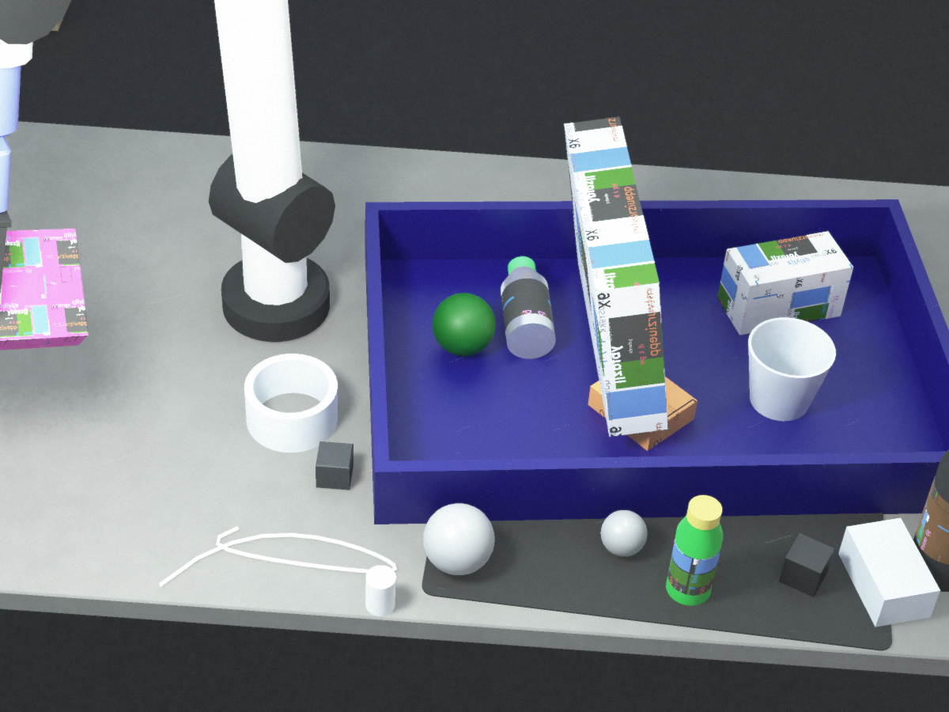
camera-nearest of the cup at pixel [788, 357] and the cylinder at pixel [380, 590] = cylinder
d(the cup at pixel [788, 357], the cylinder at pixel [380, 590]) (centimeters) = 53
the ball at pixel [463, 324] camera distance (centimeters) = 180
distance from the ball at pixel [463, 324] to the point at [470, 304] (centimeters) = 2
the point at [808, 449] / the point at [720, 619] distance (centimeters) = 25
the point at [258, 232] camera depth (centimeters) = 175
